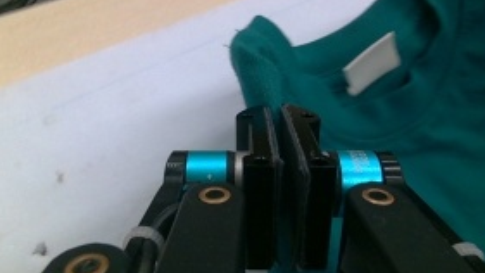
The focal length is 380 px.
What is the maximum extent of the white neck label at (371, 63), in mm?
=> 34 millimetres
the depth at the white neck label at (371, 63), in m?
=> 0.195 metres
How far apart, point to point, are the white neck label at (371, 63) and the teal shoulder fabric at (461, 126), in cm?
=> 6.3 centimetres
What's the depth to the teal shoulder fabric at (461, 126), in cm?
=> 20.5 centimetres
